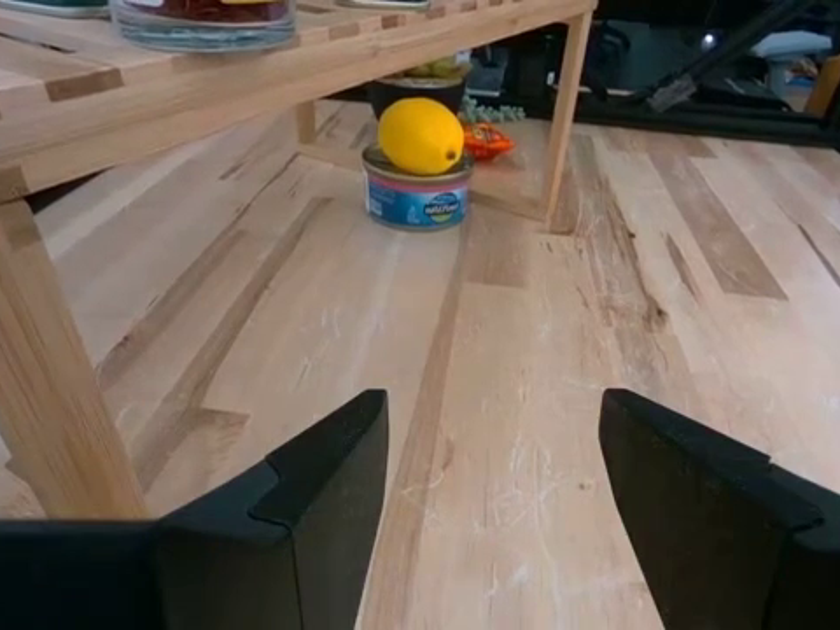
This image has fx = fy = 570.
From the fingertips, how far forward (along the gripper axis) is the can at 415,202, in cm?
31.6 centimeters.
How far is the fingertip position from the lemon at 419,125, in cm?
31.4 centimeters.
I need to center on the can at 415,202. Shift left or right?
Left.
